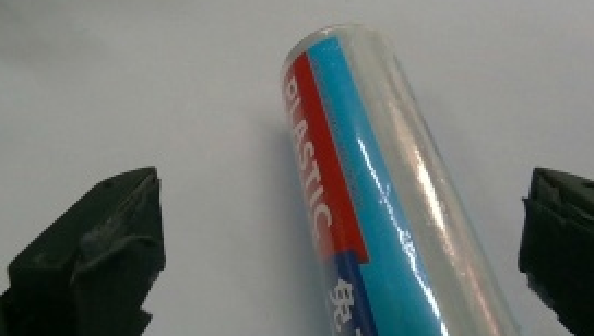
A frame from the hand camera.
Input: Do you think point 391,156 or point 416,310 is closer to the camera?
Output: point 416,310
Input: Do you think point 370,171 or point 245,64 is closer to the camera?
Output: point 370,171
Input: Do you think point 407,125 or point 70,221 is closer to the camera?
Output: point 70,221
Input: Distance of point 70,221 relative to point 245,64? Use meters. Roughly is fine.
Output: 0.23
